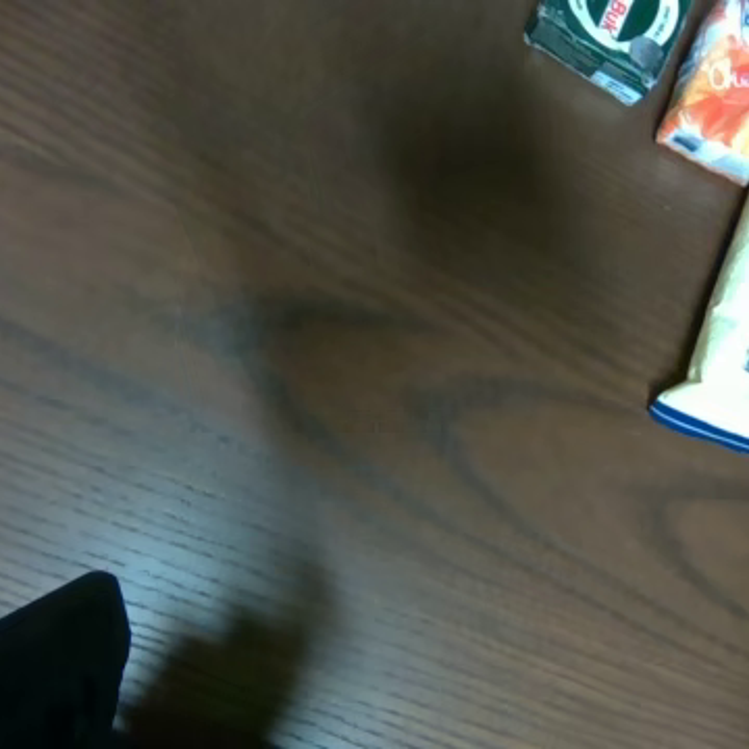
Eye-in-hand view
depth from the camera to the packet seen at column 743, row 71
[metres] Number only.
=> 0.304
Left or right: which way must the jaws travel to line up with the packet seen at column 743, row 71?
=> right
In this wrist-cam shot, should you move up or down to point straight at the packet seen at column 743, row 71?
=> up
